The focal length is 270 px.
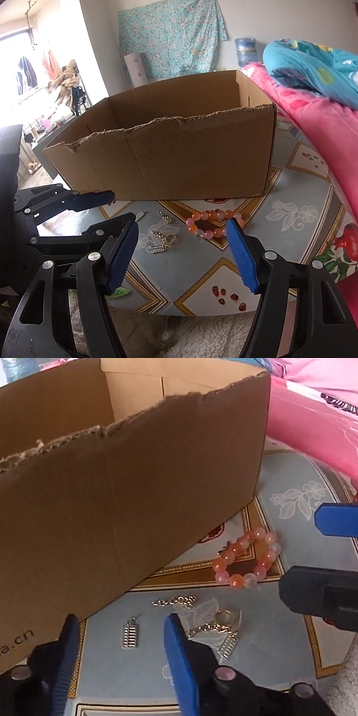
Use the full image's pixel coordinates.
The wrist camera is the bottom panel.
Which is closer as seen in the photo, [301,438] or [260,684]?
[260,684]

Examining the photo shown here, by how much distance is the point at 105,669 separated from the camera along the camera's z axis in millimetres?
130

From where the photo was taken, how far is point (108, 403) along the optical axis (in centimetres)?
30.1

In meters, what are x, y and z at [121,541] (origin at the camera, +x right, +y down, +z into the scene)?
(-0.029, 0.002, 0.134)

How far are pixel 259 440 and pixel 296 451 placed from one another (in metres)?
0.112

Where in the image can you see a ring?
(219, 622)

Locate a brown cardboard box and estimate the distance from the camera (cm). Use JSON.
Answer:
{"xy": [52, 526], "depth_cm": 9.7}

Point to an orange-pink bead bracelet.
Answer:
(225, 560)

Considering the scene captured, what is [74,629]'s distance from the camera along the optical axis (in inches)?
3.81

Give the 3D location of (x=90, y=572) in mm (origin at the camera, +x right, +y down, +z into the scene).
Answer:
(-44, 18, 130)

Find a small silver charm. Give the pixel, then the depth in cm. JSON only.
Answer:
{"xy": [131, 636], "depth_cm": 14.5}

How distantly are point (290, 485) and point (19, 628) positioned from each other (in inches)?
9.44

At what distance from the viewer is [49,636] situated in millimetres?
134

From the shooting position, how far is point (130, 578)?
16.0 cm

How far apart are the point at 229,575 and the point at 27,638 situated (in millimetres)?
129

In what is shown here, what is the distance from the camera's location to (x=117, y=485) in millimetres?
112

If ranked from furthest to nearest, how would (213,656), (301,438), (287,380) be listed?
1. (287,380)
2. (301,438)
3. (213,656)

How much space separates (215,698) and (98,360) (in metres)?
0.333

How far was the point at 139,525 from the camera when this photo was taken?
13.8cm

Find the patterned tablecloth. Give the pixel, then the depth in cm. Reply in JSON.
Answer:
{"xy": [126, 684], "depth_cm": 12.5}

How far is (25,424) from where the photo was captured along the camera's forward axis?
0.240 metres

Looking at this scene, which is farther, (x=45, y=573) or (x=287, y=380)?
(x=287, y=380)
